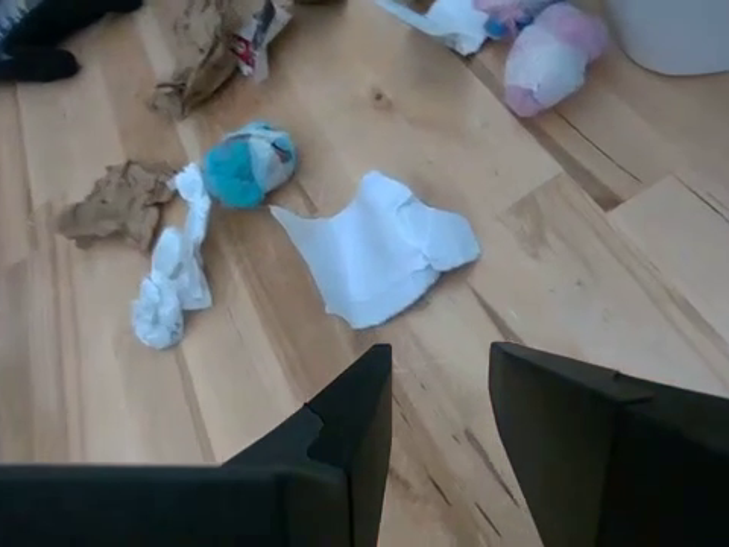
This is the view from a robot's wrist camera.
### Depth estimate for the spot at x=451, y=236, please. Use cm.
~23.2 centimeters

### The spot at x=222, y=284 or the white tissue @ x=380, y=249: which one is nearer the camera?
the white tissue @ x=380, y=249

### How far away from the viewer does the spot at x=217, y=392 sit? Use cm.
~26.1 centimeters

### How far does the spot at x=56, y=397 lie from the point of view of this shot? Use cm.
~30.5 centimeters

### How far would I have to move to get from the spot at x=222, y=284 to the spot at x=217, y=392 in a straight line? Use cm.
~6.2 centimeters

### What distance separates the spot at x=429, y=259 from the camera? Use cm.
~22.8 centimeters

